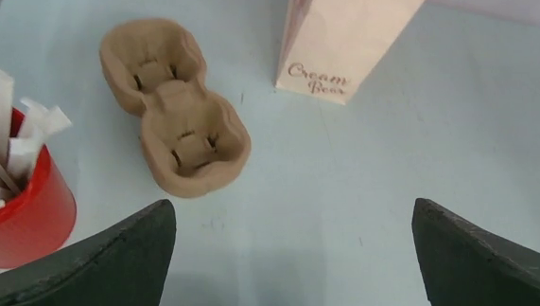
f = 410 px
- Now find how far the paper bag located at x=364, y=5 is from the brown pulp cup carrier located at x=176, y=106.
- 23.6 cm
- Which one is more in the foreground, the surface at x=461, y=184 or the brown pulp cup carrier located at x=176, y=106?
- the brown pulp cup carrier located at x=176, y=106
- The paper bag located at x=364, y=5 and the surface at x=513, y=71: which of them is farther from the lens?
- the surface at x=513, y=71
